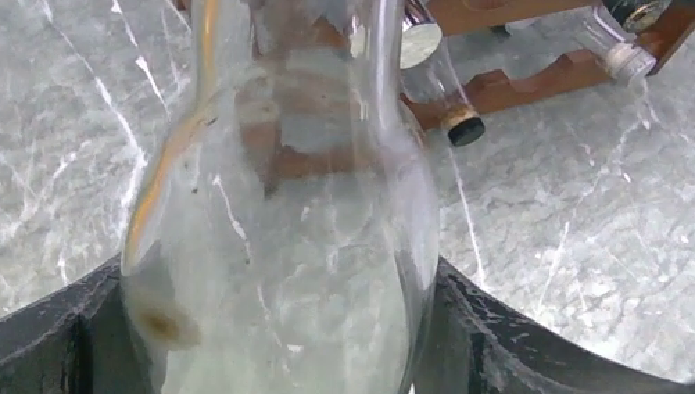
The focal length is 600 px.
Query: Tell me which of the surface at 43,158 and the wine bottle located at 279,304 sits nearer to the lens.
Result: I'd say the wine bottle located at 279,304.
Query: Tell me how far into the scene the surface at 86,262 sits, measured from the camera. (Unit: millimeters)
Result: That's 395 mm.
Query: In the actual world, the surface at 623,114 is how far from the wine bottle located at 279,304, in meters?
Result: Around 0.549 m, point to point.
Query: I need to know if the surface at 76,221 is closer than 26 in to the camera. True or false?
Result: true
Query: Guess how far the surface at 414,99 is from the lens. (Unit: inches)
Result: Roughly 19.7 in.
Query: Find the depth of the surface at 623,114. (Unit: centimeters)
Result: Looks like 57.0 cm.
